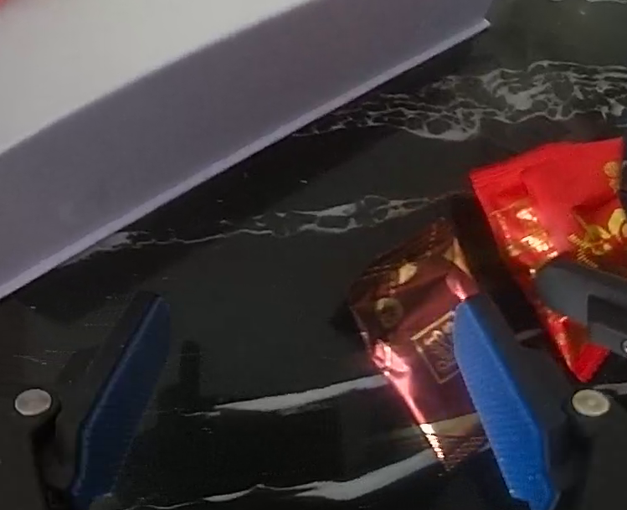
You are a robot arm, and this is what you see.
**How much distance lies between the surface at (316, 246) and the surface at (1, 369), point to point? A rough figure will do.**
I get 0.11 meters.

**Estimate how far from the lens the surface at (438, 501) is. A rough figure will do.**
I'd say 0.14 meters.

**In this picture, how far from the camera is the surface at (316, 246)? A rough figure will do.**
Estimated at 0.16 meters.

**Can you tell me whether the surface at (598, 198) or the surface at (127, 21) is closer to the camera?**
Should be the surface at (598, 198).

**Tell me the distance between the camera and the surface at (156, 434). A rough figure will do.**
Roughly 0.14 meters from the viewpoint.

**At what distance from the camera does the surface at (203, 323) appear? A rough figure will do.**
About 0.15 meters.

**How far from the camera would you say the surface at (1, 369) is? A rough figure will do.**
The depth is 0.14 meters.

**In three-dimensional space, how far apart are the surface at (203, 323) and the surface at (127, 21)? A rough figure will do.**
Somewhere around 0.13 meters.

